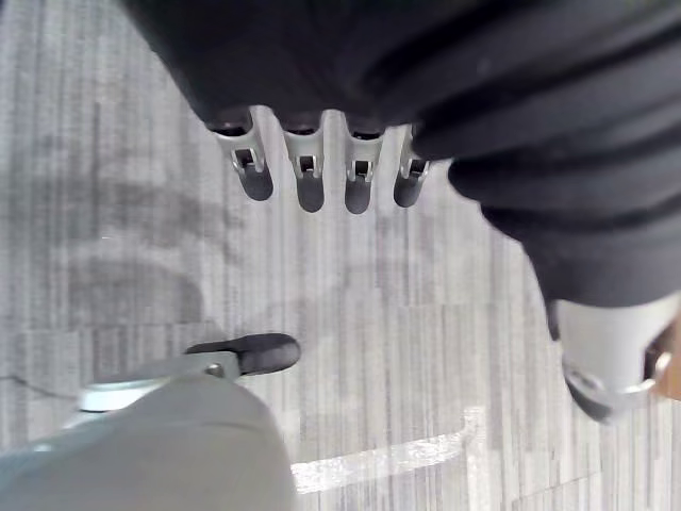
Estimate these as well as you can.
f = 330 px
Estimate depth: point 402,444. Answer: That's 0.627 meters.
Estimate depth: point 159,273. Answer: That's 0.534 meters.
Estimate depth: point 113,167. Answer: That's 0.522 meters.
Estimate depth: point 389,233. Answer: That's 0.623 meters.
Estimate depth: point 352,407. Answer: That's 0.601 meters.
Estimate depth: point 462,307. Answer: That's 0.666 meters.
